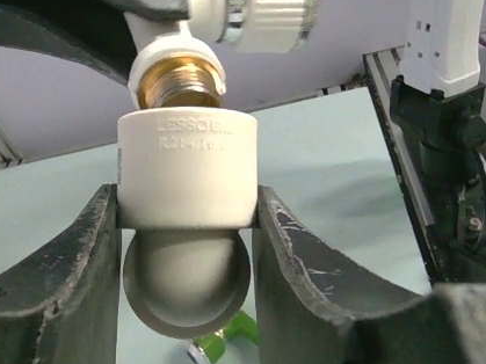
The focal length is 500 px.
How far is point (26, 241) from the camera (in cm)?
77.7
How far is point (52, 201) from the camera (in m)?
0.84
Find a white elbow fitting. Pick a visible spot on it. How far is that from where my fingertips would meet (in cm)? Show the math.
Where the fingertips would meet: pixel (194, 195), depth ≈ 14.9 cm
White elbow fitting: pixel (187, 146), depth ≈ 12.0 cm
Ahead = object depth - fingertip depth = 12.0 - 14.9 = -2.9 cm
Right of the fingertips ≈ -0.1 cm
Down from the fingertips ≈ -1.5 cm
Distance = sqrt(ahead^2 + right^2 + down^2) = sqrt((-2.9)^2 + (-0.1)^2 + (-1.5)^2) = 3.3 cm
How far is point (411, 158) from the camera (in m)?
0.64
